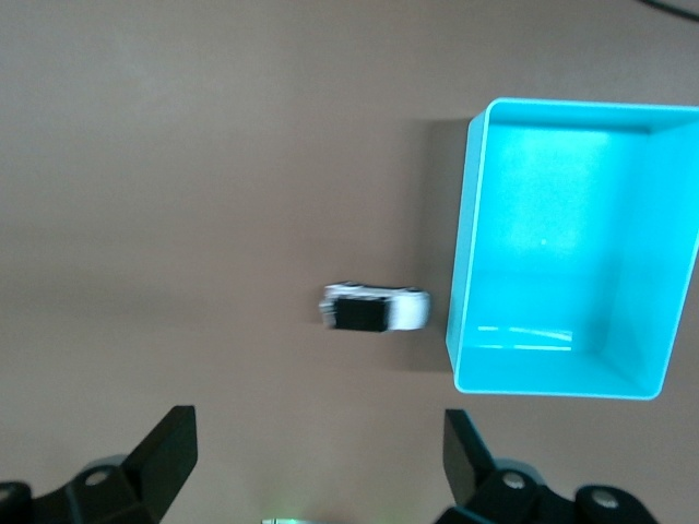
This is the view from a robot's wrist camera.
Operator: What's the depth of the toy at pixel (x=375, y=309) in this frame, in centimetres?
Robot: 51.3
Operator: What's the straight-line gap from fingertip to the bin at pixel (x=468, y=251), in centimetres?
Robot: 33.0
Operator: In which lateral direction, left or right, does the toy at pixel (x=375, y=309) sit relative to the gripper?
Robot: right
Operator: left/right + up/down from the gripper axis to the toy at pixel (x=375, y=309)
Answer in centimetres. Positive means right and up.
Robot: [4.2, -3.6]
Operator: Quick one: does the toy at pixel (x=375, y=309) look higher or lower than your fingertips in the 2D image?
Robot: higher
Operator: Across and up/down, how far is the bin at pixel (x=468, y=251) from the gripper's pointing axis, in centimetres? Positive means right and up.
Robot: [13.8, 3.9]
